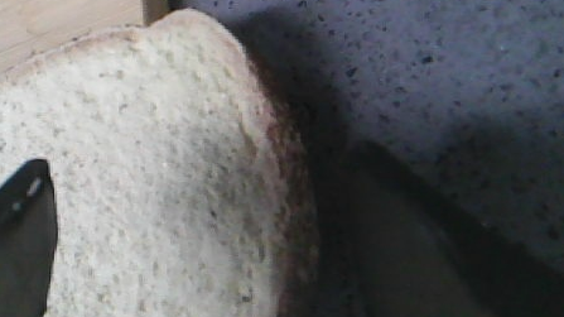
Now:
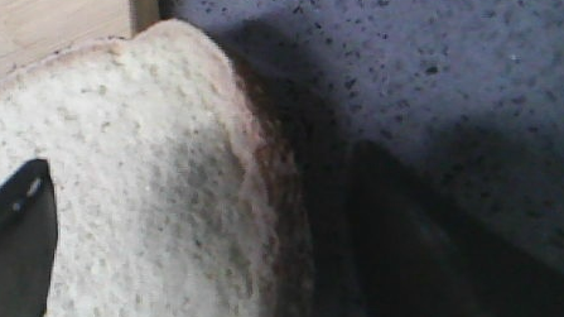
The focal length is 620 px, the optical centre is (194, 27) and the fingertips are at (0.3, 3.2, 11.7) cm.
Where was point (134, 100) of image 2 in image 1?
[150, 83]
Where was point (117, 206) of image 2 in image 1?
[135, 181]
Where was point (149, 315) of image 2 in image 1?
[167, 280]
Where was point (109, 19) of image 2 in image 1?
[121, 10]
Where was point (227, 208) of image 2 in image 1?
[240, 181]
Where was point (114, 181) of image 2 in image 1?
[132, 158]
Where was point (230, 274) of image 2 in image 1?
[243, 241]
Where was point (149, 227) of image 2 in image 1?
[166, 200]
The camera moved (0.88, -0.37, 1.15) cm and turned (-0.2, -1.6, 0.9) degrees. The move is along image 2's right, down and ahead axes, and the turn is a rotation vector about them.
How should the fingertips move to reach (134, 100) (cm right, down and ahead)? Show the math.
Same point in image 1: (150, 83)
Lens distortion: small
With the camera's turn undone = (150, 83) rotated by (0.2, 1.6, -0.9) degrees = (168, 81)
Parallax in x = 168 - 134 = 34 px
Pixels from centre = 168 - 194 = -26 px
Depth = (focal length × move right - pixels from centre × move ahead) / parallax = (620 × 0.88 - (-26) × 1.15) / 34 = (545.6 - (-29.9)) / 34 = 575.5 / 34 = 16.9 cm
Right of the camera = (x - centre x) × depth / focal length = (134 - 194) × 16.9 / 620 = -1.6 cm
Down from the camera = (y - centre y) × depth / focal length = (100 - 27) × 16.9 / 620 = 2.0 cm
From the fingertips = (right, down, depth) - fingertips = (-1.6, 2.0, 16.9) - (0.3, 3.2, 11.7) = (-1.9, -1.2, 5.2) cm
If I closed now, would that point be between the fingertips? no
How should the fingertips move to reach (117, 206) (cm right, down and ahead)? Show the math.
Same point in image 1: (135, 181)
Lens distortion: small
With the camera's turn undone = (135, 181) rotated by (0.2, 1.6, -0.9) degrees = (155, 179)
Parallax in x = 155 - 117 = 38 px
Pixels from centre = 155 - 194 = -39 px
Depth = (focal length × move right - pixels from centre × move ahead) / parallax = (620 × 0.88 - (-39) × 1.15) / 38 = (545.6 - (-44.85)) / 38 = 590.45 / 38 = 15.5 cm
Right of the camera = (x - centre x) × depth / focal length = (117 - 194) × 15.5 / 620 = -1.9 cm
Down from the camera = (y - centre y) × depth / focal length = (206 - 27) × 15.5 / 620 = 4.5 cm
From the fingertips = (right, down, depth) - fingertips = (-1.9, 4.5, 15.5) - (0.3, 3.2, 11.7) = (-2.2, 1.3, 3.8) cm
If I closed now, would that point be between the fingertips? no
